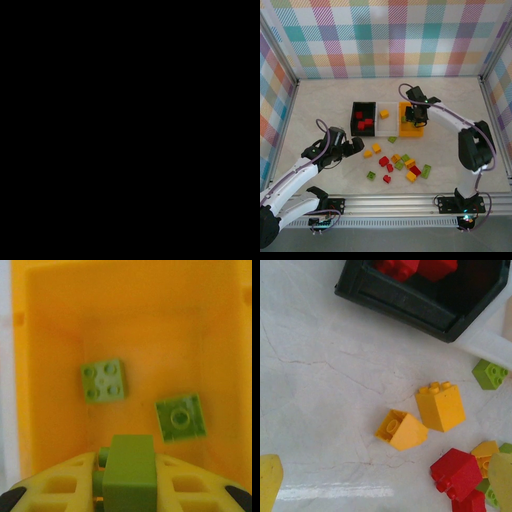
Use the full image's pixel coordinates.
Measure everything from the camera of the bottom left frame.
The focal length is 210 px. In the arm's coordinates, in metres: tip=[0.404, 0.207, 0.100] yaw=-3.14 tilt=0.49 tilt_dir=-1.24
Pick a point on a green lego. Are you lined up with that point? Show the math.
Green lego: at (130, 472)
Going straight down, the gripper lands at: (124, 464)
Gap right in the picture ≈ 0.006 m
Gap up in the picture ≈ 0.005 m (measured parallel to the ground, though from here the point appears below the landing spot)
Picture right, in the arm's axes = (cos(yaw), sin(yaw)) = (cos(-3.14), sin(-3.14)) = (-1.000, -0.002)
Picture up, in the arm's axes = (-sin(yaw), cos(yaw)) = (0.002, -1.000)
Move = gap right · picture right + gap up · picture up = 0.006 · (-1.000, -0.002) + 0.005 · (0.002, -1.000) = (-0.006, -0.005) m
Target = tip + move = (0.404, 0.207) + (-0.006, -0.005) = (0.398, 0.202) m
Distance to move = √((-0.006)² + (-0.005)²) = 0.008 m
Lined up (within 0.02 m)? 0.008 < 0.02, so yes
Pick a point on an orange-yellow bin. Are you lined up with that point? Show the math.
Orange-yellow bin: at (50, 339)
Going straight down, the gripper lands at: (124, 464)
Gap right in the picture ≈ -0.050 m
Gap up in the picture ≈ 0.066 m
Picture right, in the arm's axes = (cos(yaw), sin(yaw)) = (cos(-3.14), sin(-3.14)) = (-1.000, -0.002)
Picture up, in the arm's axes = (-sin(yaw), cos(yaw)) = (0.002, -1.000)
Move = gap right · picture right + gap up · picture up = -0.050 · (-1.000, -0.002) + 0.066 · (0.002, -1.000) = (0.050, -0.066) m
Target = tip + move = (0.404, 0.207) + (0.050, -0.066) = (0.454, 0.141) m
Distance to move = √(0.050² + (-0.066)²) = 0.083 m
Lined up (within 0.02 m)? 0.083 ≥ 0.02, so no
